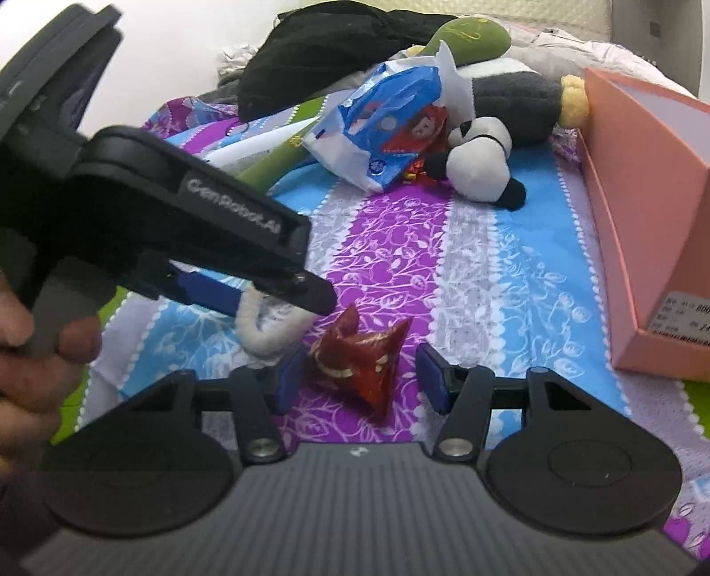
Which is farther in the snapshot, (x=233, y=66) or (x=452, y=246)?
(x=233, y=66)

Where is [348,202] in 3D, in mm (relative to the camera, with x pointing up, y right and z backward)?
(67, -11, -302)

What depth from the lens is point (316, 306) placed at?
0.463 ft

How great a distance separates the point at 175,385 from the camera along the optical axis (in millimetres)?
76

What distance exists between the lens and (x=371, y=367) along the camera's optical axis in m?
0.13

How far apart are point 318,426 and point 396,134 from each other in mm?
262

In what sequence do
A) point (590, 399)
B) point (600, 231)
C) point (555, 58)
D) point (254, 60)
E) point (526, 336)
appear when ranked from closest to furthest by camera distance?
point (590, 399) → point (526, 336) → point (600, 231) → point (555, 58) → point (254, 60)

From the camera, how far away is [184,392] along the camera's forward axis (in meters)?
0.07

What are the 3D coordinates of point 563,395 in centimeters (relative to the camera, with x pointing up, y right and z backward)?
(-3.2, 5.4, -7.1)

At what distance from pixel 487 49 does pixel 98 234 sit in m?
0.42

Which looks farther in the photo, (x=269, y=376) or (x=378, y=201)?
(x=378, y=201)

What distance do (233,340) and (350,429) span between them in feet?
0.32

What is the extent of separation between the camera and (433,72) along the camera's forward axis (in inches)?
11.04

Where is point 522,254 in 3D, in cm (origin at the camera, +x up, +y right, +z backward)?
(1.4, 11.4, -21.2)

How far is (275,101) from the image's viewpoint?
58.2 cm

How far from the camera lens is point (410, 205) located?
0.28 meters

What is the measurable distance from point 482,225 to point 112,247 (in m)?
0.24

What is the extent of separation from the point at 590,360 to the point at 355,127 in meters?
0.25

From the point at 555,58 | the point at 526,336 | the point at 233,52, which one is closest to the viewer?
the point at 526,336

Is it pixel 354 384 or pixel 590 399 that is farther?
pixel 354 384

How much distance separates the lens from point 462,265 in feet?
0.70

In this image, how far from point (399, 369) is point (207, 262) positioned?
106mm

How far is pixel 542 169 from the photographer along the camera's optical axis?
1.001 feet
